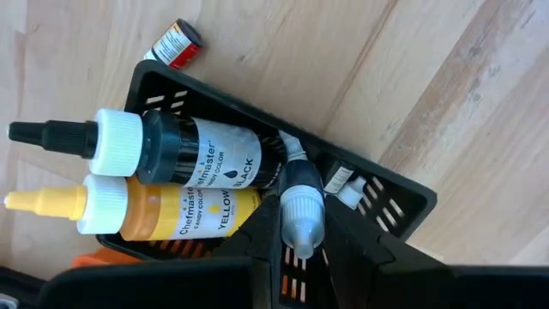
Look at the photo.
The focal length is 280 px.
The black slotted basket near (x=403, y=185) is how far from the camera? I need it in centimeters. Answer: approx. 12.2 centimeters
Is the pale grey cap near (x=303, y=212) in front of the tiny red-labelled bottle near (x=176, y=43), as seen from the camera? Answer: yes
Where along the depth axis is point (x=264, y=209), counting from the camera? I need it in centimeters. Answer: approx. 9.1 centimeters
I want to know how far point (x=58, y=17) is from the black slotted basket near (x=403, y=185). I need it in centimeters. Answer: approx. 20.5 centimeters
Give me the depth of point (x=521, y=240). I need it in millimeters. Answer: approx. 206 millimeters
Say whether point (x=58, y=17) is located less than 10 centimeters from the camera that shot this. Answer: no
